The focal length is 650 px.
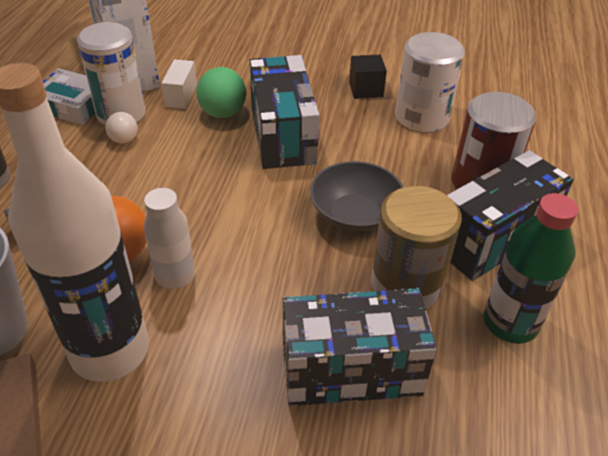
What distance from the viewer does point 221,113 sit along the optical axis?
0.849 meters

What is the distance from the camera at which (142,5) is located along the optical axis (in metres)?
0.834

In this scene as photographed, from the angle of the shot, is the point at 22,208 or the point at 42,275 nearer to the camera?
the point at 22,208

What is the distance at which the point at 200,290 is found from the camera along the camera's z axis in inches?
26.36

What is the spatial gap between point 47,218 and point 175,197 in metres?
0.170

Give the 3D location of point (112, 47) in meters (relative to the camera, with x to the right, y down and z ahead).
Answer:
(-0.231, -0.217, 0.776)

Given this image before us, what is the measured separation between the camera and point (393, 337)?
0.541 metres

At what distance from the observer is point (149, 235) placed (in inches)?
24.36

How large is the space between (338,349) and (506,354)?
18.9 cm

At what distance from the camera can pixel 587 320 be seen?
2.141 ft

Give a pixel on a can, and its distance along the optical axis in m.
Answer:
[415,241], 0.580 m

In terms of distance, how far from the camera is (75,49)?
0.996 m

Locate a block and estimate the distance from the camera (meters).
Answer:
(367,76), 0.892 meters

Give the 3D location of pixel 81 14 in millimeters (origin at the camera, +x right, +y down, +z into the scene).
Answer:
(-373, -357, 1075)

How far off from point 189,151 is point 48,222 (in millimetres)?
388

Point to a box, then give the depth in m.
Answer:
[283,112], 0.761 m

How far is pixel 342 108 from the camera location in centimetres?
89.9

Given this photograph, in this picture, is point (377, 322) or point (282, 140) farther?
point (282, 140)

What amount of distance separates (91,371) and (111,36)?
1.384 feet

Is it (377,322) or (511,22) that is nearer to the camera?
(377,322)
